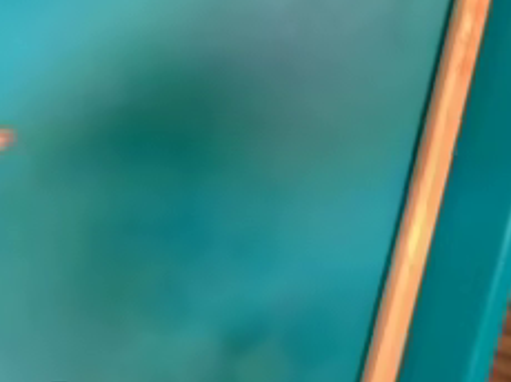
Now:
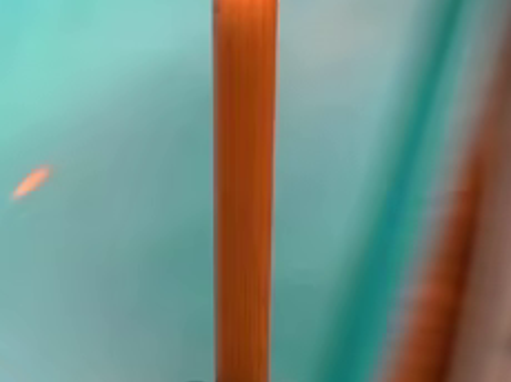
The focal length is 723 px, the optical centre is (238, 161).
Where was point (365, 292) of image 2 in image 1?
[469, 257]
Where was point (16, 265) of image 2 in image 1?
out of view
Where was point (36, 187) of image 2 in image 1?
[11, 138]
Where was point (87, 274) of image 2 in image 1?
[89, 255]
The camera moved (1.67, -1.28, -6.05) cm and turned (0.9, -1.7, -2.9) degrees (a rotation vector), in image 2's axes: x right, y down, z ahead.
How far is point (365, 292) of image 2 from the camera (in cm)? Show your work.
In image 1: (469, 257)
Lens distortion: small
Corrected for the turn = (469, 257) rotated by (-0.9, 1.7, 2.9) degrees = (488, 282)
Shift in x = 488 - 365 = 123 px
Pixels from centre = 488 - 238 = 250 px
Depth = (focal length * move right - pixels from centre * move ahead) / shift = (723 * 1.67 - 250 * (-6.05)) / 123 = (1207.41 - (-1512.5)) / 123 = 2719.91 / 123 = 22.1 cm
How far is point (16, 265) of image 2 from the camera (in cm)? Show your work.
In image 1: out of view, so can't triangulate
Estimated depth ≈ 22.0 cm
